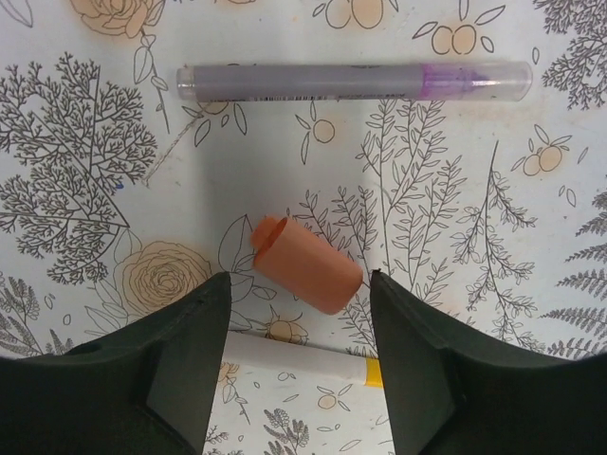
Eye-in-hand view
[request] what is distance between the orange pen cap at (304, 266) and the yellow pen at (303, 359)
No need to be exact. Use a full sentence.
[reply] The distance separating the orange pen cap at (304, 266) and the yellow pen at (303, 359) is roughly 6 centimeters.
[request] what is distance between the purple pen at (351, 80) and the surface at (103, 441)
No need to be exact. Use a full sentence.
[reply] The distance separating the purple pen at (351, 80) and the surface at (103, 441) is roughly 12 centimeters.
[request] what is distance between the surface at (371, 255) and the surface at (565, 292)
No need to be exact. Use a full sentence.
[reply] The distance separating the surface at (371, 255) and the surface at (565, 292) is roughly 10 centimeters.
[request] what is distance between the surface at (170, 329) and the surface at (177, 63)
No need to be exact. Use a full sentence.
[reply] The distance separating the surface at (170, 329) and the surface at (177, 63) is roughly 9 centimeters.
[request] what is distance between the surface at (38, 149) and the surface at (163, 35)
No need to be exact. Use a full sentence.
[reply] The distance separating the surface at (38, 149) and the surface at (163, 35) is roughly 6 centimeters.
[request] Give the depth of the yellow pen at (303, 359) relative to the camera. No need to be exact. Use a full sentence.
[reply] The camera sees the yellow pen at (303, 359) at a depth of 17 centimeters.
